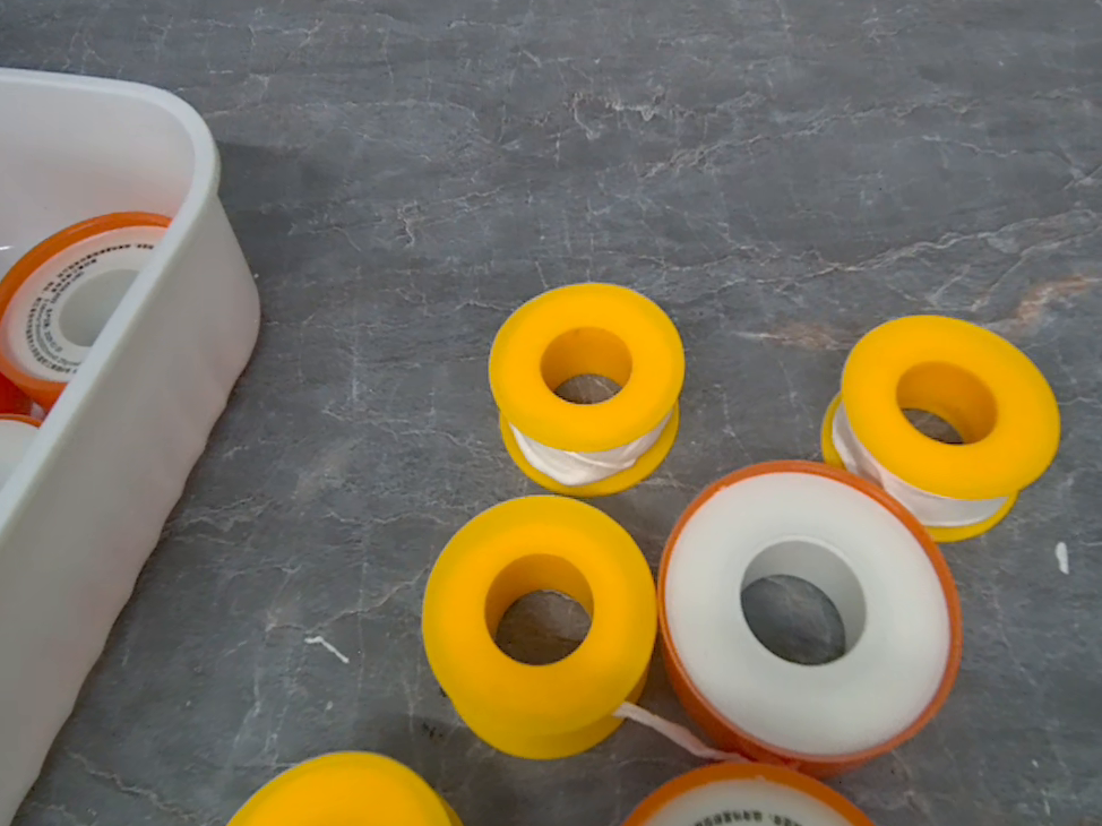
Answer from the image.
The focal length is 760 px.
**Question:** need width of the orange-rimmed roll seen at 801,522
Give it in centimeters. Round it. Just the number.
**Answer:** 7

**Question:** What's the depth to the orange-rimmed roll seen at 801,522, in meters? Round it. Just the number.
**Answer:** 0.20

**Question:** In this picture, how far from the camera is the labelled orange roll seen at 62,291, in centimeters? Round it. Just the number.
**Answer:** 25

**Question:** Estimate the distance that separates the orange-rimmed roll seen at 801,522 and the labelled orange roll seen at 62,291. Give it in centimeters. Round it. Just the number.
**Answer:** 24

